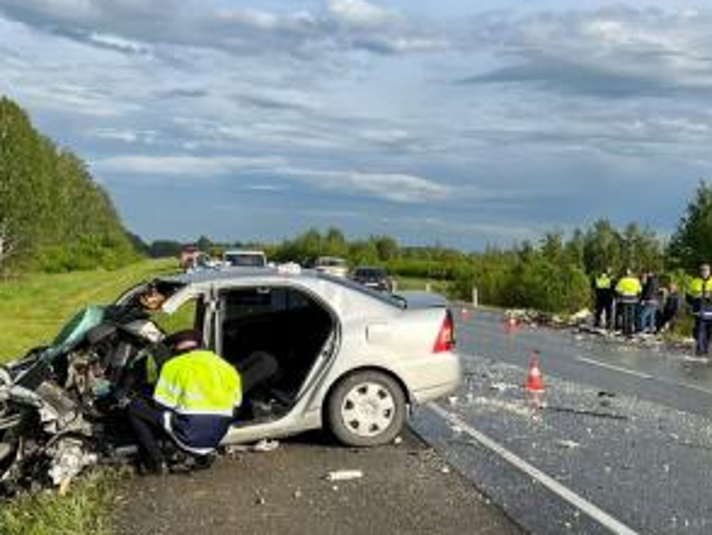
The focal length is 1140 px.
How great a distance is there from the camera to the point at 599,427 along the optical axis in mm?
11432

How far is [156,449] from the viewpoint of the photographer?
27.8ft

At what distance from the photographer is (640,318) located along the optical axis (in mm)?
31666

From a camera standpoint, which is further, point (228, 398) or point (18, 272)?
point (18, 272)

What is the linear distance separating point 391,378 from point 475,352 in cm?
1209

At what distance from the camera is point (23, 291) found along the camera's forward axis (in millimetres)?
56675

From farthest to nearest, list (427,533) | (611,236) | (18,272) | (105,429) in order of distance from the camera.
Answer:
(18,272), (611,236), (105,429), (427,533)

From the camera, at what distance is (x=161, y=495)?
320 inches

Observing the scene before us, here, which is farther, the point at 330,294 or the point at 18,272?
the point at 18,272

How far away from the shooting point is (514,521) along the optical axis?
7.12 m

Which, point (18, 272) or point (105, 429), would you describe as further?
point (18, 272)

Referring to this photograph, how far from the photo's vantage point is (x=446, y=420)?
1175 centimetres

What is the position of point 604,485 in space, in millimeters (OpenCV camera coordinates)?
(1842, 1623, 8318)

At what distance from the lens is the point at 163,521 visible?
24.1 feet

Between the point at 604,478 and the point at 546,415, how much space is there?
146 inches

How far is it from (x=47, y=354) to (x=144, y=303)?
861 millimetres

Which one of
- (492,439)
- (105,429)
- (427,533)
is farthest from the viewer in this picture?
(492,439)

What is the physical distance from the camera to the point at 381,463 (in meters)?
9.11

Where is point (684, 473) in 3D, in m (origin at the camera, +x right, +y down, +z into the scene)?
(2.60, 1.64, 8.83)

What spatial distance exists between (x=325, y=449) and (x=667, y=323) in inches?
950

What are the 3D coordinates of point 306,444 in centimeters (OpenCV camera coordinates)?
(-42, 154, 999)

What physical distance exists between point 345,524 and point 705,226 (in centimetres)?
7013

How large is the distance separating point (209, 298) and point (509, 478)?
2.79 metres
